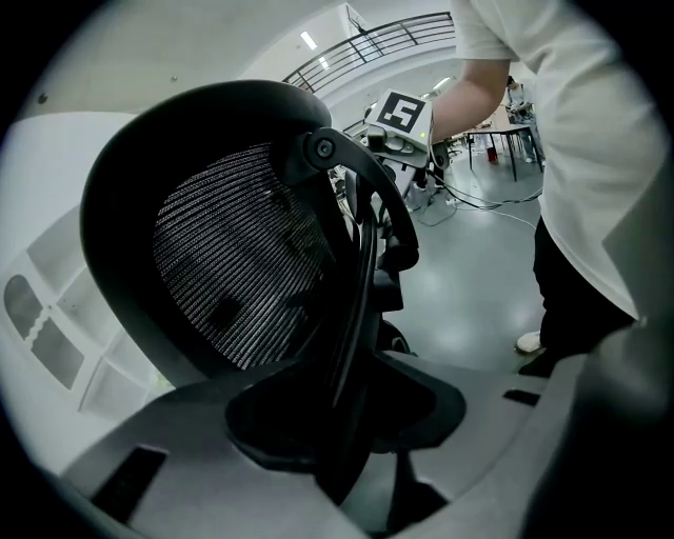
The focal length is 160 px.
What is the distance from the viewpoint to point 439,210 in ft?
5.93

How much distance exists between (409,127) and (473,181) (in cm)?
281.4

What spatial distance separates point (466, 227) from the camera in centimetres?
134.8

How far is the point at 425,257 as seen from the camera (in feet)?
4.61

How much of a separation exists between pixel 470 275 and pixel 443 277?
20.7 cm

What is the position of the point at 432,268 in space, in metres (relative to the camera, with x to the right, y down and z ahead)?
(0.811, 0.001, 1.272)

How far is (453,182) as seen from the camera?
211.4cm

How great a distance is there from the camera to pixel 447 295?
103.1 centimetres

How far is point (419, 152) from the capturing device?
0.650 ft

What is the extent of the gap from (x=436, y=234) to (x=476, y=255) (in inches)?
21.23

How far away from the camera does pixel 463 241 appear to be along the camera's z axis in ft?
4.11

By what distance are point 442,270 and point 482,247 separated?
1.385ft

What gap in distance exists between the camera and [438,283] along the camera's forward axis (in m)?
1.14

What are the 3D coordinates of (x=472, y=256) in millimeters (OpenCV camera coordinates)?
(1113, -105, 1102)
